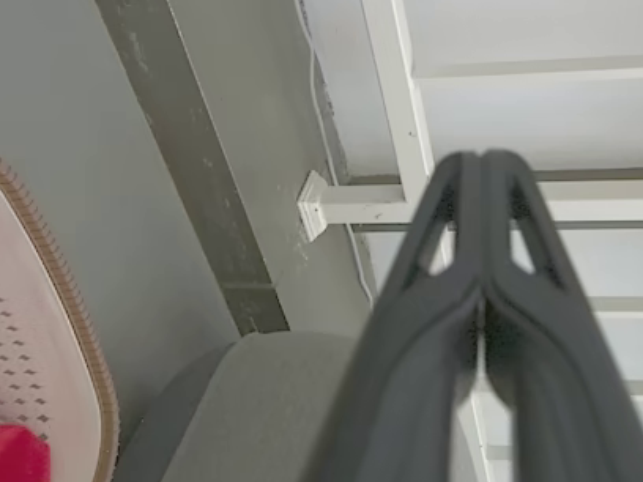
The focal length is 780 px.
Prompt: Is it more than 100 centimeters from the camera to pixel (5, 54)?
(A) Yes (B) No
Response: (B) No

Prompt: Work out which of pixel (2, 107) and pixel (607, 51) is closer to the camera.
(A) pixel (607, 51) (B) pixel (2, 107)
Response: (B) pixel (2, 107)

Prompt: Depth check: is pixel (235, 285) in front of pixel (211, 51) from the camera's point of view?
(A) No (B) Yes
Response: (A) No

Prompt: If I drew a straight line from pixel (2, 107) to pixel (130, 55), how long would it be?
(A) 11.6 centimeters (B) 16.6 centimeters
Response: (B) 16.6 centimeters

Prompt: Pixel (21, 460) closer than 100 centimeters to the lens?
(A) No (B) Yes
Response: (B) Yes

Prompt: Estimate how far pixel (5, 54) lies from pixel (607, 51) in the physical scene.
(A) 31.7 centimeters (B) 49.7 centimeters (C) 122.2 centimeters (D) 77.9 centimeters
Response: (D) 77.9 centimeters

